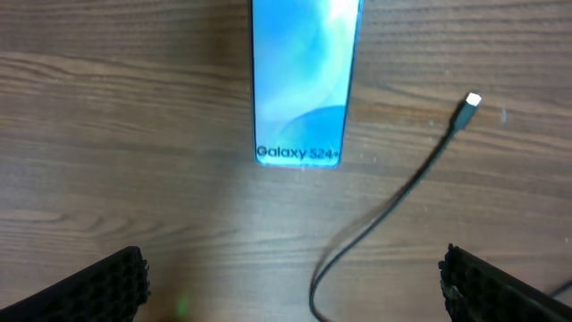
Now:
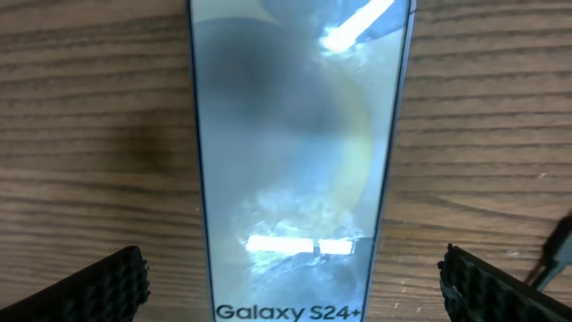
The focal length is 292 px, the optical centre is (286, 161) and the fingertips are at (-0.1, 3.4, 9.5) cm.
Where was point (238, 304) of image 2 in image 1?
[269, 146]
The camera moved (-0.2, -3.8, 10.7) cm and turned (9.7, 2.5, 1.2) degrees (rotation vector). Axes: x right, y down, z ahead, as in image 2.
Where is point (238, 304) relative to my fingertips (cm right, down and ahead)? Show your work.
Same point in image 1: (269, 146)
Lens distortion: small
Corrected for the turn = (269, 146) rotated by (-9.7, -2.5, -1.2) degrees = (256, 196)
Parallax in y = 196 - 304 = -108 px
Pixels from centre = 196 - 161 = 35 px
Depth = (focal length · move down - pixels from centre · move ahead) / parallax = (292 · (-3.8) - 35 · 10.7) / (-108) = (-1109.6 - 374.5) / (-108) = -1484.1 / (-108) = 13.7 cm
Right of the camera = (x - centre x) · depth / focal length = (238 - 286) · 13.7 / 292 = -2.3 cm
Down from the camera = (y - centre y) · depth / focal length = (304 - 161) · 13.7 / 292 = 6.7 cm
Offset = (right, down, depth) - fingertips = (-2.3, 6.7, 13.7) - (-0.1, 3.4, 9.5) = (-2.2, 3.3, 4.2) cm
Would closing now pinch that exact spot? no
